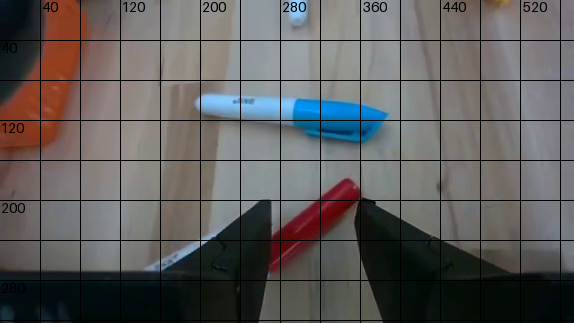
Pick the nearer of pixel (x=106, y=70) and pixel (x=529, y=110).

pixel (x=529, y=110)

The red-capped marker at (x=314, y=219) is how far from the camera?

about 11.4cm

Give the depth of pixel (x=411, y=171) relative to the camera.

about 11.8cm

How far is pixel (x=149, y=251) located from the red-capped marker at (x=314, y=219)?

about 7.5cm

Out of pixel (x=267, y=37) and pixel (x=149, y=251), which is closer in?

pixel (x=149, y=251)

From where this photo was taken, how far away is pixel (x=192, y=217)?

about 12.9cm

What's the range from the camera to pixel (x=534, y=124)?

about 11.5cm

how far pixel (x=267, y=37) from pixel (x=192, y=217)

about 10.0cm

